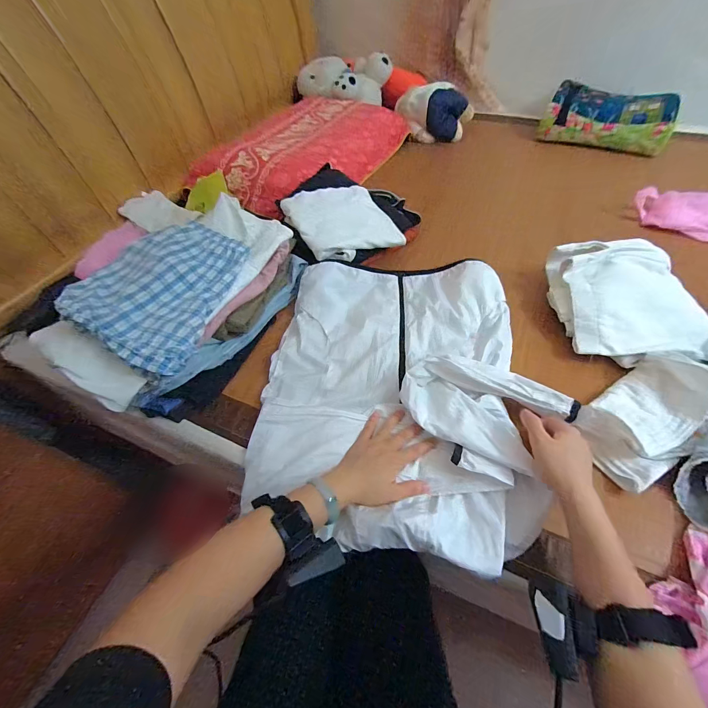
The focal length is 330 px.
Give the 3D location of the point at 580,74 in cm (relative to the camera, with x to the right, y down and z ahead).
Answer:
(84.8, -104.1, 123.4)

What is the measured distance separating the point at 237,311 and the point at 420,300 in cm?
33.0

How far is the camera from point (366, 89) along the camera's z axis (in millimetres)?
1095

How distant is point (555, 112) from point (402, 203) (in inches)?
25.83

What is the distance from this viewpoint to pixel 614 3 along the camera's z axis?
1091 mm

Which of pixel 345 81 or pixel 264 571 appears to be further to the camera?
pixel 345 81

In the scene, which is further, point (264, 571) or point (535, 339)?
point (535, 339)

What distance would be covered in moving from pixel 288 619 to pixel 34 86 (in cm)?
102.2

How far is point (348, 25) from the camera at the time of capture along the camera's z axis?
1242mm

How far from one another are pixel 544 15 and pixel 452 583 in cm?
175.8

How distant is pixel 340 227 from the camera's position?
0.664m

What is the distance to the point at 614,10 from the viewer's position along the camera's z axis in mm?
1099

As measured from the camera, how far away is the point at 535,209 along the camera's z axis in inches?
31.54

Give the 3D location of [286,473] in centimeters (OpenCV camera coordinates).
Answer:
(-9.4, 16.7, 45.4)

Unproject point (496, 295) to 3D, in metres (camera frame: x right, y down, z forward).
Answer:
(0.257, -0.104, 0.586)

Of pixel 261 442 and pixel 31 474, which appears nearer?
pixel 261 442

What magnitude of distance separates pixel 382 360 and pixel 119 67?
2.892 ft

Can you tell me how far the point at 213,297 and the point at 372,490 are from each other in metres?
0.376

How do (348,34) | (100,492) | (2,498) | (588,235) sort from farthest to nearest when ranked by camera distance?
(348,34) > (588,235) > (100,492) > (2,498)

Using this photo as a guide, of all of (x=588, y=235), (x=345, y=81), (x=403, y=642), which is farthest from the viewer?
(x=345, y=81)

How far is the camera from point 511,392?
46.1 centimetres

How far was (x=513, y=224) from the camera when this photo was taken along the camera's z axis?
76.0 centimetres

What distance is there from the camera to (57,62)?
665mm
